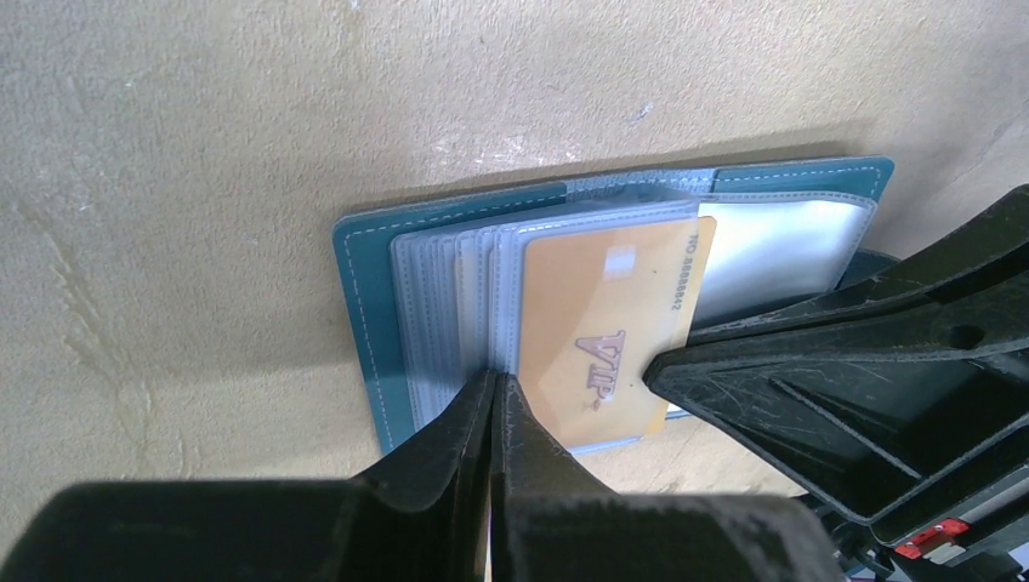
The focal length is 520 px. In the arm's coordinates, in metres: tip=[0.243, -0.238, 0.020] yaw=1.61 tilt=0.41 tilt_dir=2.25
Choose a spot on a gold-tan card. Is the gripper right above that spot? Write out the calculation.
Gold-tan card: pixel (612, 279)
Where the gripper would land: (479, 347)
Error right in the picture ≈ 0.032 m
Error up in the picture ≈ 0.030 m
Picture right, in the arm's axes = (cos(yaw), sin(yaw)) = (cos(1.61), sin(1.61)) = (-0.039, 0.999)
Picture up, in the arm's axes = (-sin(yaw), cos(yaw)) = (-0.999, -0.039)
Move = error right × picture right + error up × picture up = 0.032 × (-0.039, 0.999) + 0.030 × (-0.999, -0.039) = (-0.031, 0.031) m
New position = tip + move = (0.243, -0.238) + (-0.031, 0.031) = (0.212, -0.207) m
Distance to move = √((-0.031)² + 0.031²) = 0.044 m
Lined up (within 0.02 m)? 0.044 ≥ 0.02, so no
